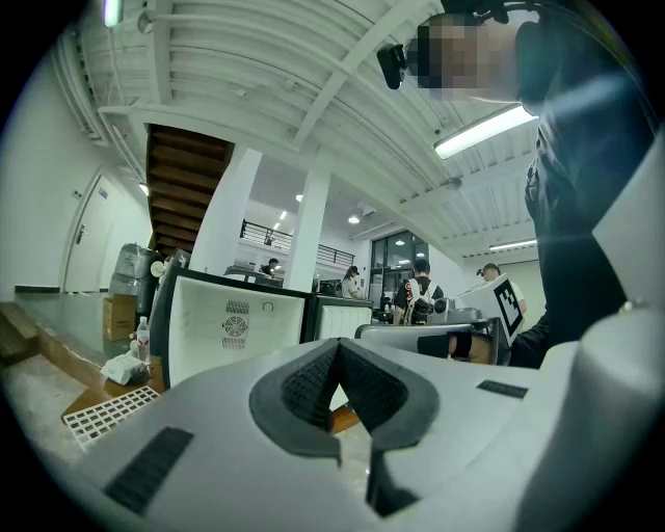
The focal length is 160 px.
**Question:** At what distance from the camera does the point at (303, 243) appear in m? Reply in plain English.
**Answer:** It's 1.43 metres away.

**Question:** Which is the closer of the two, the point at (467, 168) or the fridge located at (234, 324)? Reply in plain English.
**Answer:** The fridge located at (234, 324).

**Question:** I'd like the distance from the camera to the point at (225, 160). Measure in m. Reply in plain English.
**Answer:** The camera is 1.56 metres from the point at (225, 160).

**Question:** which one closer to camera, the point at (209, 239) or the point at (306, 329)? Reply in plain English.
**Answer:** That would be the point at (306, 329).

